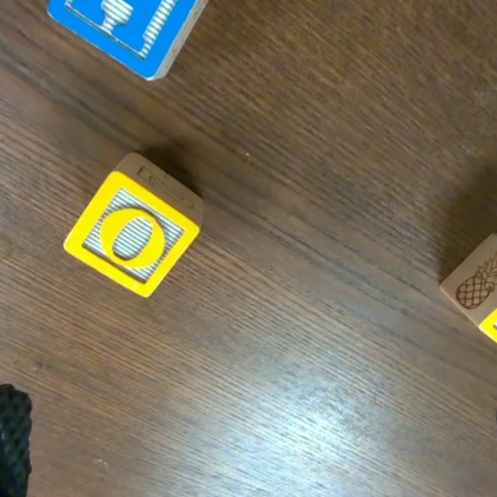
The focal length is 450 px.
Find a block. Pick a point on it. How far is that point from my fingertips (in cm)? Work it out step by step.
Where the fingertips would meet: pixel (245, 408), depth ≈ 9.5 cm
Block: pixel (134, 232), depth ≈ 13.3 cm
Forward = object depth - fingertip depth = 13.3 - 9.5 = 3.8 cm
Right of the fingertips ≈ -3.3 cm
Down from the fingertips ≈ -3.9 cm
Straight-line distance = √(forward² + right² + down²) = √(3.8² + (-3.3)² + (-3.9)²) = 6.4 cm
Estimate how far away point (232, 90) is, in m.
0.15
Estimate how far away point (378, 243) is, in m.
0.17
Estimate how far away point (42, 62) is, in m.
0.14
